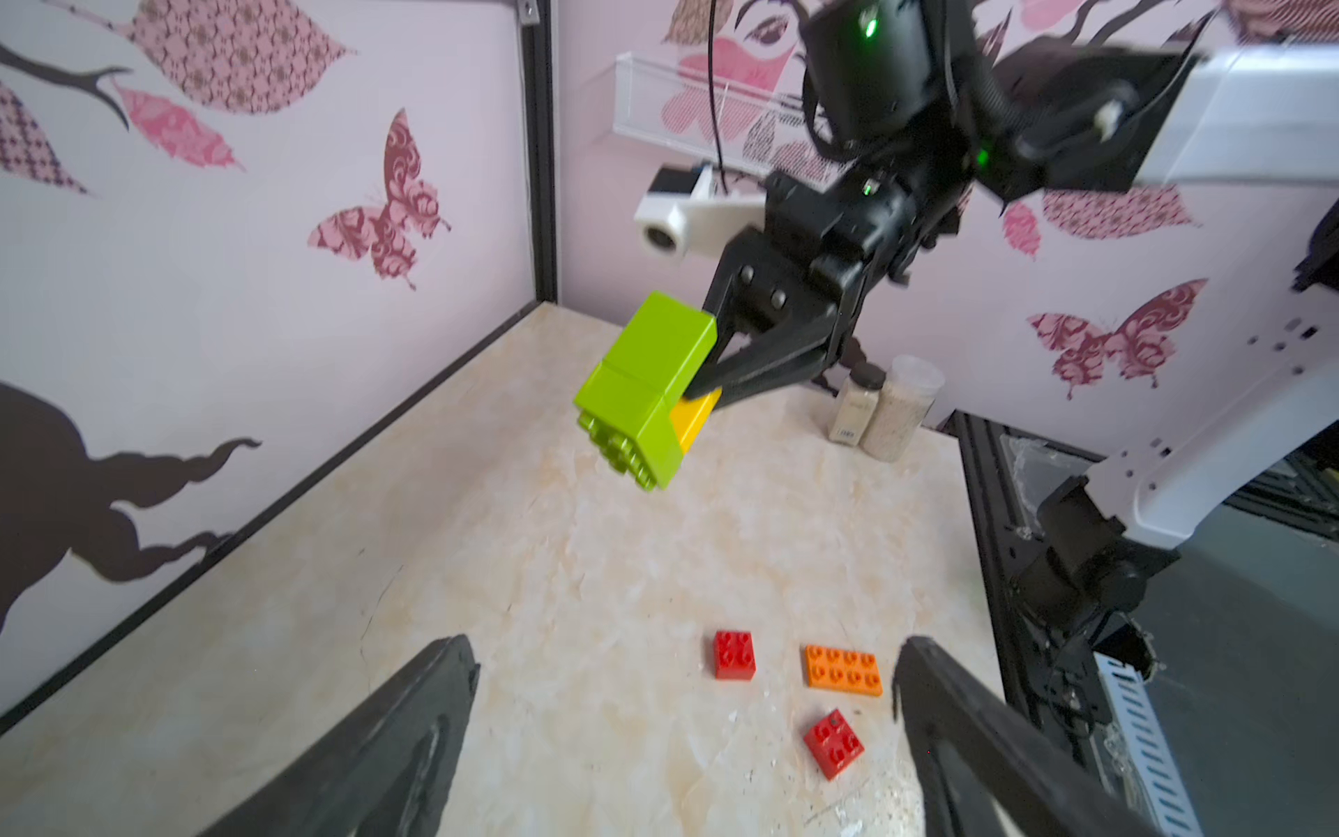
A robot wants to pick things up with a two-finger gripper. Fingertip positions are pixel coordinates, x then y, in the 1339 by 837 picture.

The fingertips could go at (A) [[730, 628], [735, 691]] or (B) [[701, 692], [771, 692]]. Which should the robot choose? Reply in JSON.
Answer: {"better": "A", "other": "misses"}

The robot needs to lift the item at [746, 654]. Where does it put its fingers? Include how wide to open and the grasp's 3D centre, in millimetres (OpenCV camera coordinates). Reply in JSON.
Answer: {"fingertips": [[702, 656], [759, 661]], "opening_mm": 52, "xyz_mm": [51, 214, 414]}

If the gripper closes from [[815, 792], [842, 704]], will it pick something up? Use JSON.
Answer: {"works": true}

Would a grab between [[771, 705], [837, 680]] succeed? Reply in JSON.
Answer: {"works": false, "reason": "misses"}

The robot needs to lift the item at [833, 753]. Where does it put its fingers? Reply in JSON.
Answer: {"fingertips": [[809, 716], [854, 778]]}

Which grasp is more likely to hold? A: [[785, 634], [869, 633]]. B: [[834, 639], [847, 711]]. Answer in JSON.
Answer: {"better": "B", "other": "misses"}

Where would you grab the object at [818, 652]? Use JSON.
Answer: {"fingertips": [[835, 643], [847, 707]]}

